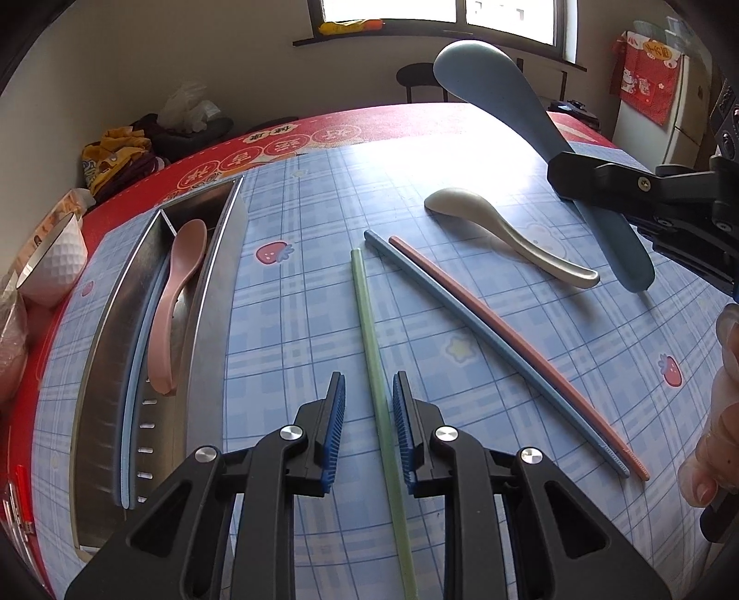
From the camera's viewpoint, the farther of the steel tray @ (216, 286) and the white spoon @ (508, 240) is the white spoon.
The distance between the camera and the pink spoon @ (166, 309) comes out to 150mm.
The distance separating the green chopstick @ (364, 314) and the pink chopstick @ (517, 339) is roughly 83mm.
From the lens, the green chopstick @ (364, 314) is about 153mm away.
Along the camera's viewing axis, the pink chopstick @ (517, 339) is 132mm out.
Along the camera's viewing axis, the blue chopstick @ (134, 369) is 140mm out.
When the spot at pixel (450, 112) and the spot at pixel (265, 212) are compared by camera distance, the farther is the spot at pixel (450, 112).
